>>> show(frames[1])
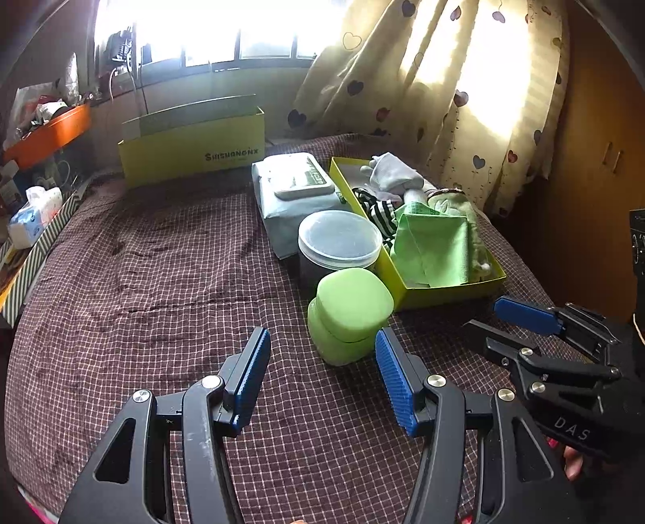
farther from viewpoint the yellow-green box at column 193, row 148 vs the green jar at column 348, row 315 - the yellow-green box
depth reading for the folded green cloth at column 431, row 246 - 24.2 cm
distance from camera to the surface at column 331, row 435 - 14.5 cm
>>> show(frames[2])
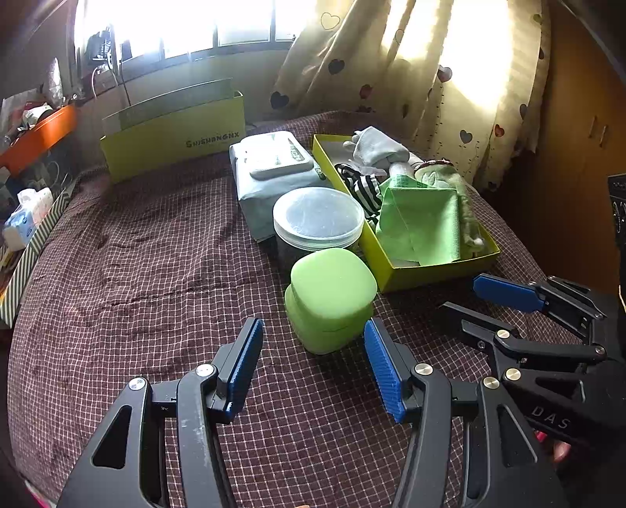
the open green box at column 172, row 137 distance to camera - 31.8 cm
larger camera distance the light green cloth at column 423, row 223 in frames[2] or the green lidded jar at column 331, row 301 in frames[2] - the light green cloth
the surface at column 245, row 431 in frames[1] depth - 14.1 cm
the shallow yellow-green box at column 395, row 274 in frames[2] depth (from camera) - 18.0 cm
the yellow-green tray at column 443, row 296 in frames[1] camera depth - 21.6 cm
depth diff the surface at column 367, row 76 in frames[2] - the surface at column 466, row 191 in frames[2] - 25.3 cm
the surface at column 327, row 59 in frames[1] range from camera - 44.4 cm
